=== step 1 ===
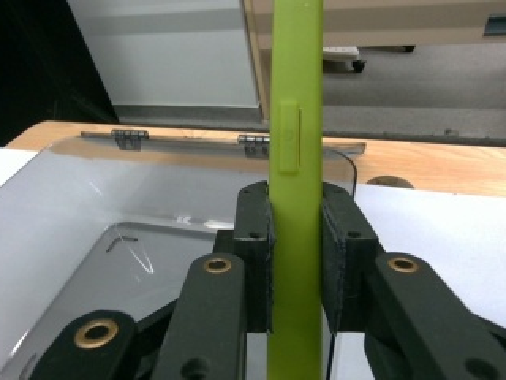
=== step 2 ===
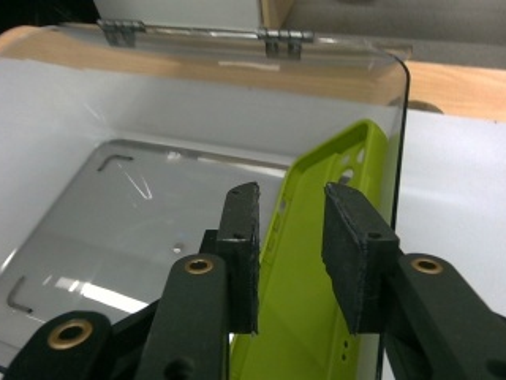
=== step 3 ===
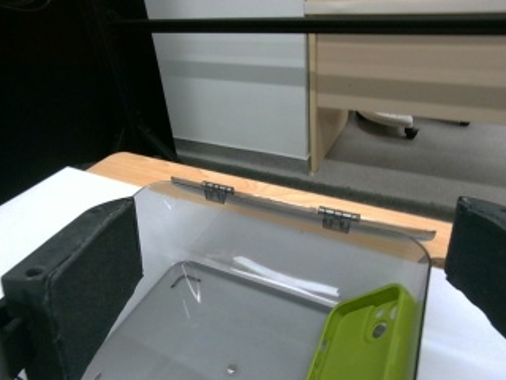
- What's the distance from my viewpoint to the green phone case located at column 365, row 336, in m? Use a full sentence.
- The z-distance from the camera to the green phone case located at column 365, row 336 is 0.23 meters.
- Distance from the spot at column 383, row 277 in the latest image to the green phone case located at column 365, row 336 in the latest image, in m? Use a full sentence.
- The estimated distance from the spot at column 383, row 277 in the latest image to the green phone case located at column 365, row 336 in the latest image is 0.05 meters.
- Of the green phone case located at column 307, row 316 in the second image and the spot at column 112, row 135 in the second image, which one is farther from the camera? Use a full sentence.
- Out of the spot at column 112, row 135 in the second image and the green phone case located at column 307, row 316 in the second image, the one further from the camera is the spot at column 112, row 135 in the second image.
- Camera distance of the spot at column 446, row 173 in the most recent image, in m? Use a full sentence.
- Measured from the camera, the spot at column 446, row 173 in the most recent image is 1.50 meters away.
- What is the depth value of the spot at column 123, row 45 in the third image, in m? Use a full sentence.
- The estimated depth of the spot at column 123, row 45 in the third image from the camera is 1.34 meters.
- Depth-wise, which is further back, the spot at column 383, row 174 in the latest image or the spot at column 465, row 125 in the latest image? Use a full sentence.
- Between the spot at column 383, row 174 in the latest image and the spot at column 465, row 125 in the latest image, the one lying at greater depth is the spot at column 465, row 125 in the latest image.
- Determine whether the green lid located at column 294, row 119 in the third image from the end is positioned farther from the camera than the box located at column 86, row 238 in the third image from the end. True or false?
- false
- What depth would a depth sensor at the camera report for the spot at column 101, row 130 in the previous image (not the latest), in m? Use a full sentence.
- The camera is separated from the spot at column 101, row 130 in the previous image (not the latest) by 0.30 meters.
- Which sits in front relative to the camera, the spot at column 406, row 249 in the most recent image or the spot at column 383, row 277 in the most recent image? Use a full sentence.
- Between the spot at column 406, row 249 in the most recent image and the spot at column 383, row 277 in the most recent image, the one more in the foreground is the spot at column 406, row 249 in the most recent image.
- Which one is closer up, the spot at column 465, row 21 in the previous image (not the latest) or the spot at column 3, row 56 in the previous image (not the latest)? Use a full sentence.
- From the camera's viewpoint, the closer of the spot at column 465, row 21 in the previous image (not the latest) and the spot at column 3, row 56 in the previous image (not the latest) is the spot at column 3, row 56 in the previous image (not the latest).
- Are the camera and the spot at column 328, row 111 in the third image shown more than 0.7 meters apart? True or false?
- true
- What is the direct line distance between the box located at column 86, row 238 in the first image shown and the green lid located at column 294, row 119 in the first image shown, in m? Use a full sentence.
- The 3D distance between the box located at column 86, row 238 in the first image shown and the green lid located at column 294, row 119 in the first image shown comes to 0.28 meters.
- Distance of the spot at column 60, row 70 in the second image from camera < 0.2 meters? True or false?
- false
